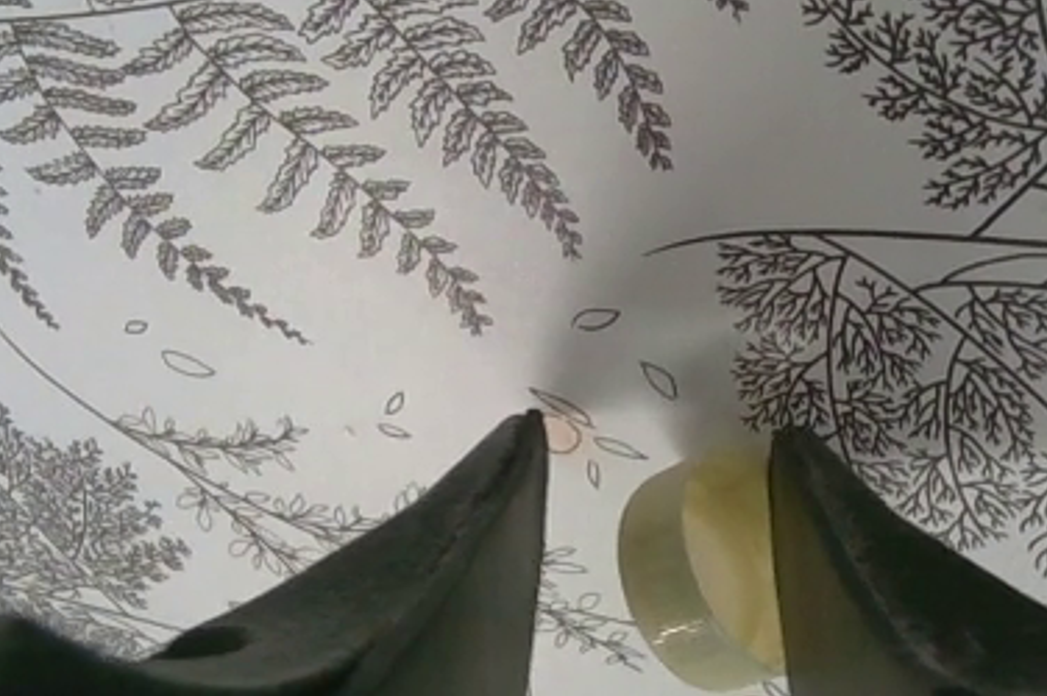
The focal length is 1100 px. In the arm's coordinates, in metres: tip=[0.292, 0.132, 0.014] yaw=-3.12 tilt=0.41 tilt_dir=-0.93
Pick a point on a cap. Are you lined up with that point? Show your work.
Cap: pixel (700, 552)
Spot straight below the gripper: (662, 425)
Offset right in the image ~ 0.009 m
Offset up in the image ~ -0.005 m
Image right, in the arm's axes = (cos(yaw), sin(yaw)) = (cos(-3.12), sin(-3.12)) = (-1.000, -0.022)
Image up, in the arm's axes = (-sin(yaw), cos(yaw)) = (0.022, -1.000)
Move = offset right * image right + offset up * image up = 0.009 * (-1.000, -0.022) + (-0.005) * (0.022, -1.000) = (-0.009, 0.005) m
Target = tip + move = (0.292, 0.132) + (-0.009, 0.005) = (0.283, 0.137) m
Distance to move = sqrt((-0.009)**2 + 0.005**2) = 0.010 m
Lined up (within 0.02 m)? 0.010 < 0.02, so yes
